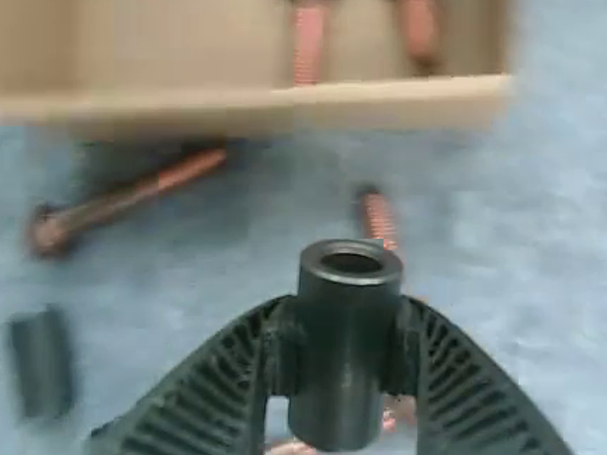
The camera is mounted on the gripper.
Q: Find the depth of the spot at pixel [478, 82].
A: The spot at pixel [478, 82] sits about 15.5 centimetres away.
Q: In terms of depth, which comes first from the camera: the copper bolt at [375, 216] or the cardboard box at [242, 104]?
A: That would be the cardboard box.
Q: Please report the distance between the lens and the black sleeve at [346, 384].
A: Roughly 11.6 centimetres.
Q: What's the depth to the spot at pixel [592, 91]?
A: Around 19.6 centimetres.
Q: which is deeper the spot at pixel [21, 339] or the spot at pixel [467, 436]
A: The spot at pixel [21, 339] is more distant.
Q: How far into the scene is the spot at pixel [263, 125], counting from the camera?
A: I'd say 20.4 centimetres.
